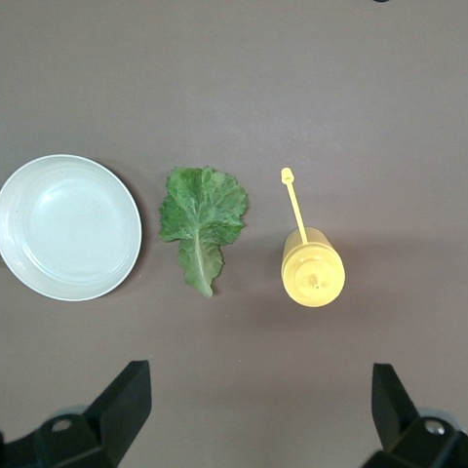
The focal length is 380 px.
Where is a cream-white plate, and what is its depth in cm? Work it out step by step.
Position in the image: (67, 228)
Opposite edges: (67, 155), (67, 300)
Size in the image = 300 − 155 = 145 px
True size ≈ 19.8 cm
Distance = focal length × true size / size in the image = 380 × 19.8 / 145 = 51.9 cm
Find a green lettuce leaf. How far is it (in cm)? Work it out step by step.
Position in the image: (204, 207)
Opposite edges: (178, 261), (219, 171)
Size in the image = √((219 − 178)² + (261 − 171)²) = 99 px
True size ≈ 13.6 cm
Distance = focal length × true size / size in the image = 380 × 13.6 / 99 = 52.2 cm
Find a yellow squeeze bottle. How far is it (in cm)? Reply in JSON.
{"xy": [312, 268], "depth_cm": 36.0}
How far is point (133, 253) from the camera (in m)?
0.514
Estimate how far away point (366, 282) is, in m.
0.537
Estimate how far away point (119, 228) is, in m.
0.521
